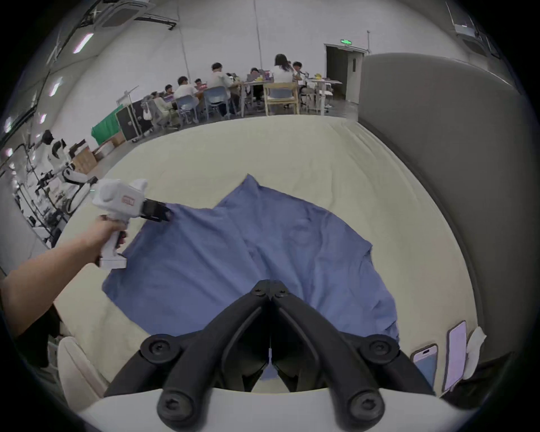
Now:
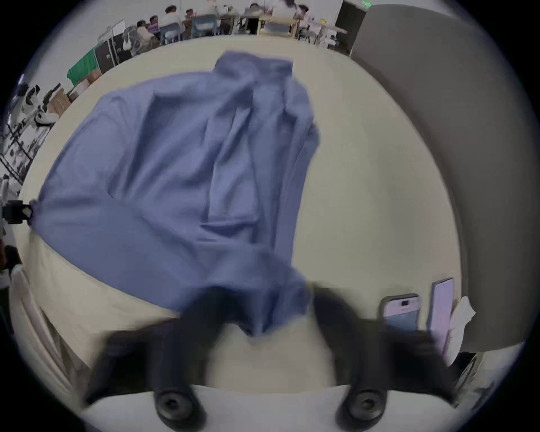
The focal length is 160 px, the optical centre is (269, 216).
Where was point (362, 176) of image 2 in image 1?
[399, 284]
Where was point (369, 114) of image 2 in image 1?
[397, 212]
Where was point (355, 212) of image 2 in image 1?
[395, 313]
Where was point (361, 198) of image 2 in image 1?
[399, 302]
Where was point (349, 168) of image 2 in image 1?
[391, 282]
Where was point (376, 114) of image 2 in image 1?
[402, 206]
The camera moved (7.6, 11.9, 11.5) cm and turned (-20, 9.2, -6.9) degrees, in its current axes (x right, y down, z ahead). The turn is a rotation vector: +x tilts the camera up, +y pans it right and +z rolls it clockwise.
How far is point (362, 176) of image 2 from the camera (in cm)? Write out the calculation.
Match in image 1: (399, 284)
Lens distortion: too large to triangulate
Depth by eye ≈ 18.1 cm
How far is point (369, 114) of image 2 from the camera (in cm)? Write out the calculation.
Match in image 1: (397, 212)
Lens distortion: too large to triangulate
Depth by eye ≈ 25.3 cm
